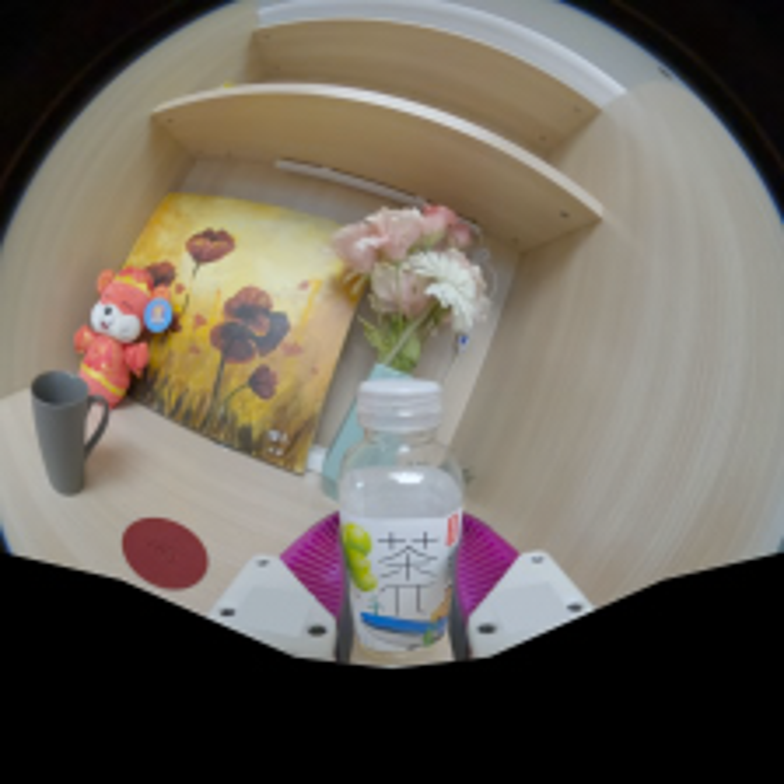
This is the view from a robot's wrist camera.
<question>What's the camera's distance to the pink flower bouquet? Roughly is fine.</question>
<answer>13 inches</answer>
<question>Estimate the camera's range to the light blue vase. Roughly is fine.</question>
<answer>15 inches</answer>
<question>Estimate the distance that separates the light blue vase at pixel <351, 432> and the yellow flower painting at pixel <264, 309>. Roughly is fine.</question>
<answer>9 inches</answer>
